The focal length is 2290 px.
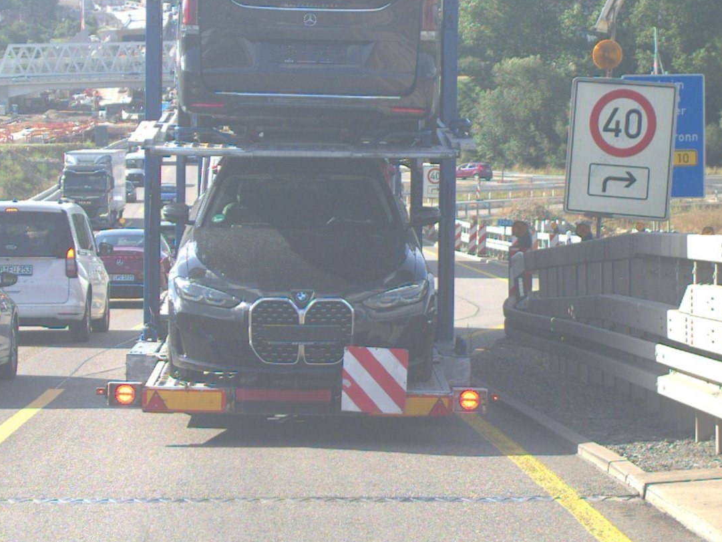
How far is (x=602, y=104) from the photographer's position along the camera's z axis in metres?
27.2

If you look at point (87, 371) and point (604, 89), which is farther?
point (604, 89)

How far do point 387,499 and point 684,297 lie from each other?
3900 mm

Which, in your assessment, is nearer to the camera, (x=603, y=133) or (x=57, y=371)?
(x=57, y=371)

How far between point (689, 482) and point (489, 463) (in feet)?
7.06

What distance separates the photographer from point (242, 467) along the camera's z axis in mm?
14283

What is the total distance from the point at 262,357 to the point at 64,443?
5.15 feet

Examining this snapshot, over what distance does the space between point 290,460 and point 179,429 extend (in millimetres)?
2188

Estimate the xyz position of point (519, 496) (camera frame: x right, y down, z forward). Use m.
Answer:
(0.87, 1.23, 12.67)

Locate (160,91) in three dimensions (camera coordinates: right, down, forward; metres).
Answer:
(-1.60, -1.43, 18.26)

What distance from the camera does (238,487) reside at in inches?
510

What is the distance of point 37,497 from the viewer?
12.5 meters

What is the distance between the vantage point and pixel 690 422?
51.5 feet

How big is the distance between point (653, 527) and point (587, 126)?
633 inches

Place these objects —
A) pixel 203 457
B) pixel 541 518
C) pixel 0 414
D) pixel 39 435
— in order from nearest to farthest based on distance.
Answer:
pixel 541 518, pixel 203 457, pixel 39 435, pixel 0 414

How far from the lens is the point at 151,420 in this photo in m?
17.6

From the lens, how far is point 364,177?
16776 mm

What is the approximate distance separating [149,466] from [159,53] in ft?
16.8

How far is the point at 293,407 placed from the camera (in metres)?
15.1

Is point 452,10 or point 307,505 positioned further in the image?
point 452,10

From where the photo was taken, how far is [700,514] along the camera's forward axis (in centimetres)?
1137

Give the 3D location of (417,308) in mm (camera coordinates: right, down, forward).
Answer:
(373, 249, 15284)

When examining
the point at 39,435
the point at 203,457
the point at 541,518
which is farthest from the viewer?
the point at 39,435
